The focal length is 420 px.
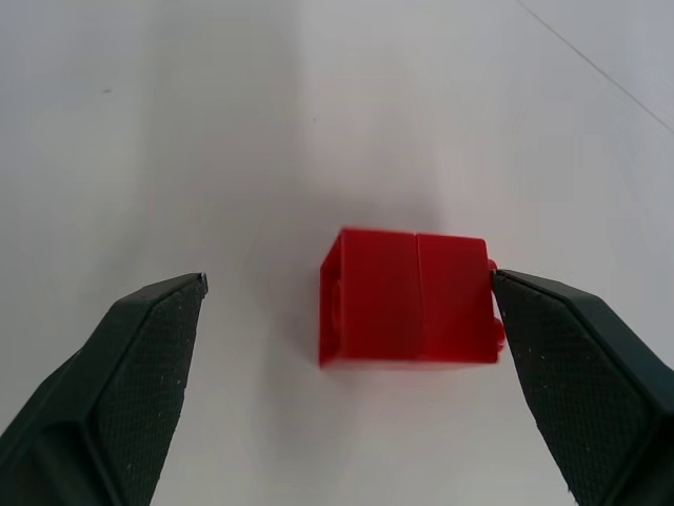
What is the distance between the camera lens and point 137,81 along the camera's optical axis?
142 mm

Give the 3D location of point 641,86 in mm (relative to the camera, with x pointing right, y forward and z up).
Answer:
(140, 185, 73)

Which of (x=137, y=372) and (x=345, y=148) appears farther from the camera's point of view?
(x=345, y=148)

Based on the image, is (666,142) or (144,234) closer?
(144,234)

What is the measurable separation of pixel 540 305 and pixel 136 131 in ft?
0.422

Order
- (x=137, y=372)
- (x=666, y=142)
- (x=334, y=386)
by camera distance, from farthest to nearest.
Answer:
(x=666, y=142) > (x=334, y=386) > (x=137, y=372)

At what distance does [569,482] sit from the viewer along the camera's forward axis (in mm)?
71

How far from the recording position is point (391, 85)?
16.0 centimetres

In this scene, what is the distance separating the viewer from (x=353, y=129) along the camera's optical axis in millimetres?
150

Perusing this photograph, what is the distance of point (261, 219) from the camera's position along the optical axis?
0.431 feet

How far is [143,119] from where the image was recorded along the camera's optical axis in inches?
5.41

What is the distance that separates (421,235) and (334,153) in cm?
5.6

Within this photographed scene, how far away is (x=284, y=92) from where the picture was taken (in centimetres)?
15.1

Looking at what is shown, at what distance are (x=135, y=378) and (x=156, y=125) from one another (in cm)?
9.9

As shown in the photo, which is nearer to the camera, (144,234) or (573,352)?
(573,352)

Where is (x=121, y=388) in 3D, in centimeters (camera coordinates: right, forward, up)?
(-3.1, 6.1, -2.1)

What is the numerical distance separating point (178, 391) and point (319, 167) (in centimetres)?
8.6

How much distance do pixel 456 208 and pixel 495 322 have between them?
56mm

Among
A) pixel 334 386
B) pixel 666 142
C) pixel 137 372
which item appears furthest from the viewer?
pixel 666 142

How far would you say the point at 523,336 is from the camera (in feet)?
0.284

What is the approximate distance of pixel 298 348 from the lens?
0.119 m

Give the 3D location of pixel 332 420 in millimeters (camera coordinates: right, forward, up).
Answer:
(0, 113, -47)
